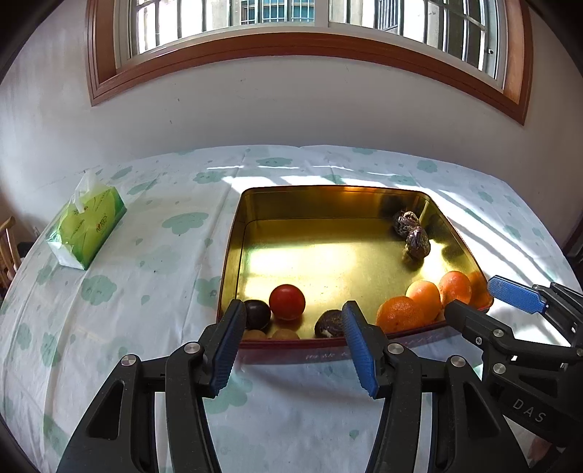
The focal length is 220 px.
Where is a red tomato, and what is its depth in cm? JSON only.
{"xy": [286, 299], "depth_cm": 17.4}
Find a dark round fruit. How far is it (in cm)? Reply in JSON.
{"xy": [258, 311], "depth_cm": 17.2}
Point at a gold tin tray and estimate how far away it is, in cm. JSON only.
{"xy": [331, 242], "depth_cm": 25.5}
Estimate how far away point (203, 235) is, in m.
0.263
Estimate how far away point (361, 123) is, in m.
0.526
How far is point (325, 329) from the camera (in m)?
0.166
